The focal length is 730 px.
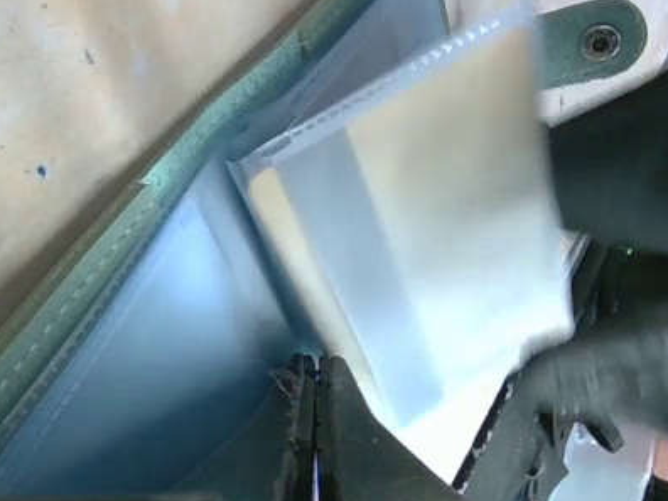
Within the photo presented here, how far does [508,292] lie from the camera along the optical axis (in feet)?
0.530

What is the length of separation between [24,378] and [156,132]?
41 millimetres

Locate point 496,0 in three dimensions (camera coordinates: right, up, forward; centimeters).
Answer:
(4.8, 7.4, 22.1)

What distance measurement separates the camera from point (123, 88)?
10.3cm

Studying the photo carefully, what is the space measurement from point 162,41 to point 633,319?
84 millimetres

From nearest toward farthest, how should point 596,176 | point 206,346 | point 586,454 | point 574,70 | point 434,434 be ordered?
point 206,346 → point 596,176 → point 574,70 → point 434,434 → point 586,454

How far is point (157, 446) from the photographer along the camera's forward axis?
0.112m

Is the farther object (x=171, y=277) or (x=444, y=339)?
(x=444, y=339)

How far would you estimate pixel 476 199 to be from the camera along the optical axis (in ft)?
0.469

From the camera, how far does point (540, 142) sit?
14.2cm

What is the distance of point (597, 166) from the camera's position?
0.150 metres

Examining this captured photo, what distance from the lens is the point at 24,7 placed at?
8.8cm

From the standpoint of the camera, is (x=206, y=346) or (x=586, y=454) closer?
(x=206, y=346)

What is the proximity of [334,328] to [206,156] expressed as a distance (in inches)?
1.79

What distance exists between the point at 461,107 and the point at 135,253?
0.203 ft

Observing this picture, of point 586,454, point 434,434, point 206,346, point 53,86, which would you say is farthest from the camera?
point 586,454

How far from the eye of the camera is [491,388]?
285 millimetres

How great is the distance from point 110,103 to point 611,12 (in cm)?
13.0

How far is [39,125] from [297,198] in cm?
4.6

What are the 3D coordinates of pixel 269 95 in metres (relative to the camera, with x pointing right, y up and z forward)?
(-0.012, 0.027, 0.129)

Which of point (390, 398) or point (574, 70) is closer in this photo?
point (390, 398)

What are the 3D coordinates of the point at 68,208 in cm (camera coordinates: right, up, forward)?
(-3.6, 0.6, 9.8)

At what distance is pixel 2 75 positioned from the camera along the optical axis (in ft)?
0.285
